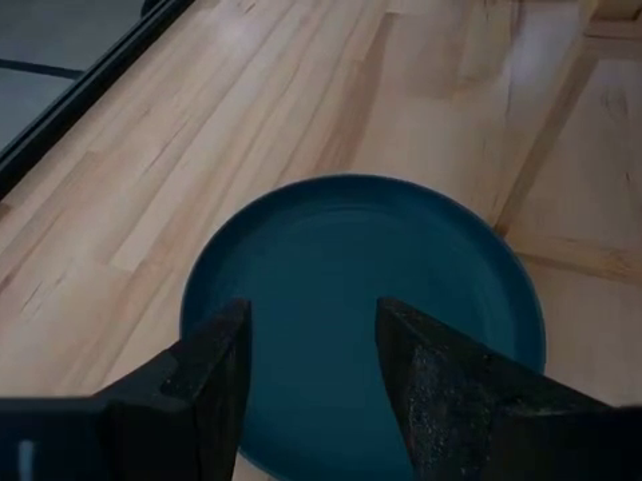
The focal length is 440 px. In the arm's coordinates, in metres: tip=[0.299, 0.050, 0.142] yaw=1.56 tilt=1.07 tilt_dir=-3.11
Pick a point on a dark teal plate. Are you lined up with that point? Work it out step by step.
Dark teal plate: pixel (348, 239)
Spot straight below the gripper: (326, 467)
Gap right in the picture ≈ 0.023 m
Gap up in the picture ≈ 0.140 m
Picture right, in the arm's axes = (cos(yaw), sin(yaw)) = (cos(1.56), sin(1.56)) = (0.011, 1.000)
Picture up, in the arm's axes = (-sin(yaw), cos(yaw)) = (-1.000, 0.011)
Move = gap right × picture right + gap up × picture up = 0.023 × (0.011, 1.000) + 0.140 × (-1.000, 0.011) = (-0.140, 0.025) m
Target = tip + move = (0.299, 0.050) + (-0.140, 0.025) = (0.159, 0.075) m
Distance to move = √((-0.140)² + 0.025²) = 0.142 m
Lined up (within 0.02 m)? 0.142 ≥ 0.02, so no
